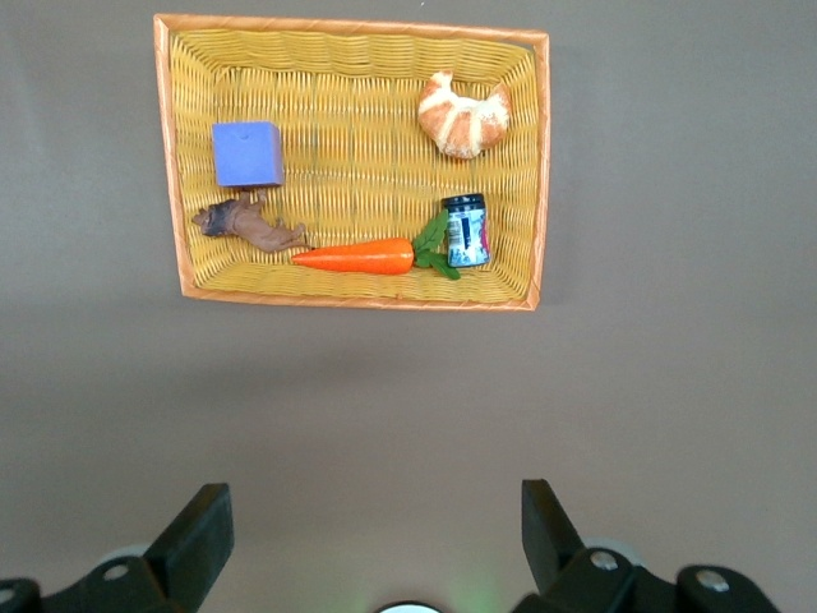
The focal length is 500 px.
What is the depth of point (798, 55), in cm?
55.2
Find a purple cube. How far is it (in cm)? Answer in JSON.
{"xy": [245, 146], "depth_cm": 50.7}
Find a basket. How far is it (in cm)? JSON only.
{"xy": [338, 83], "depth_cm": 55.3}
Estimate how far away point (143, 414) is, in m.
0.62
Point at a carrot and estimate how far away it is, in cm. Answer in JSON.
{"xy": [387, 256], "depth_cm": 55.9}
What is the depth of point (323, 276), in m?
0.57
